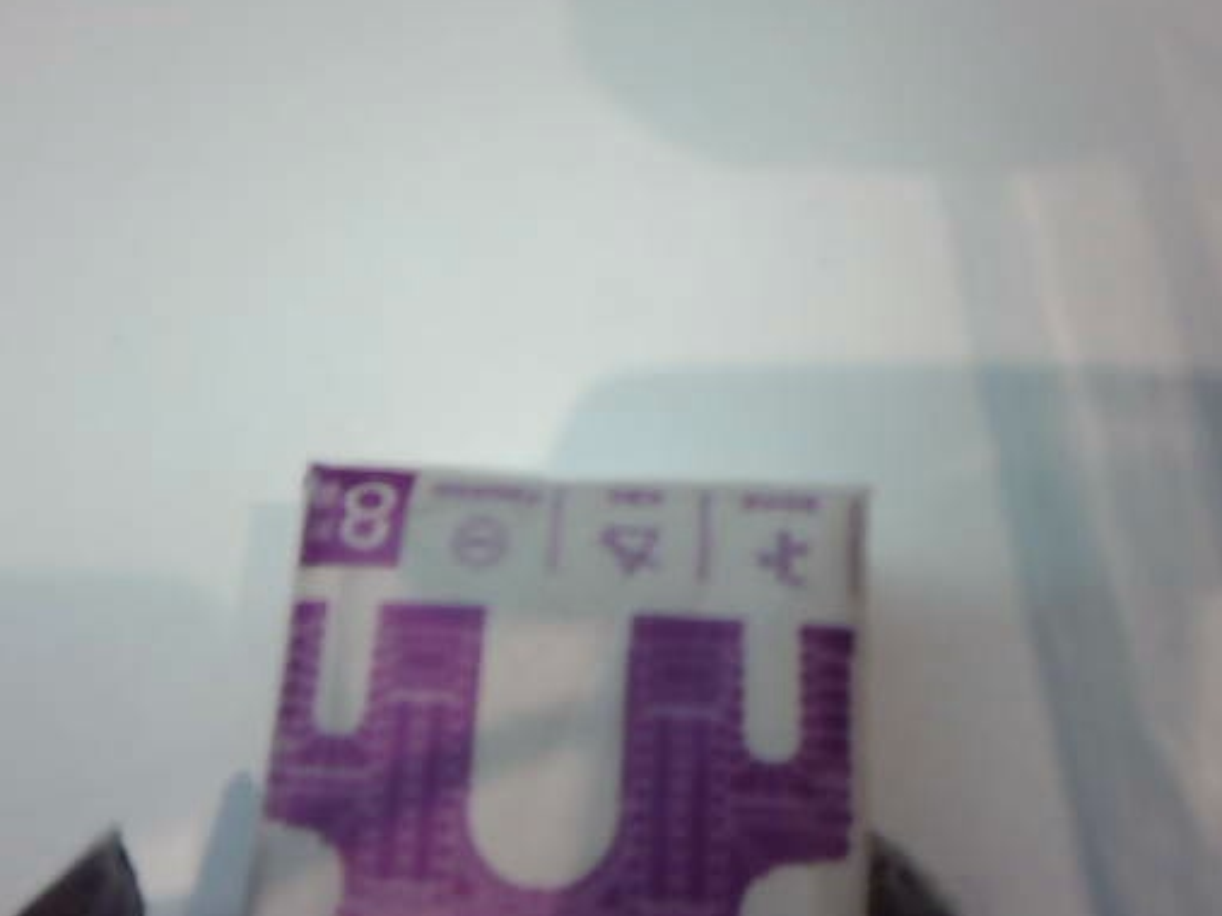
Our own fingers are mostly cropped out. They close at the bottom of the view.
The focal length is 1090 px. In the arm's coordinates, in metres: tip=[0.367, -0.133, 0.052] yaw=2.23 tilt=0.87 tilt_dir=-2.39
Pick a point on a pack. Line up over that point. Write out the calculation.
Pack: at (577, 746)
Spot straight below the gripper: (489, 872)
Error right in the picture: about 0.008 m
Error up in the picture: about 0.010 m
Picture right, in the arm's axes = (cos(yaw), sin(yaw)) = (cos(2.23), sin(2.23)) = (-0.612, 0.790)
Picture up, in the arm's axes = (-sin(yaw), cos(yaw)) = (-0.790, -0.612)
Move = error right * picture right + error up * picture up = 0.008 * (-0.612, 0.790) + 0.010 * (-0.790, -0.612) = (-0.013, 0.000) m
Goal = tip + move = (0.367, -0.133) + (-0.013, 0.000) = (0.354, -0.133) m
Distance to move = sqrt((-0.013)^2 + 0.000^2) = 0.013 m
Lined up before moving (within 0.02 m)? 0.013 < 0.02, so yes
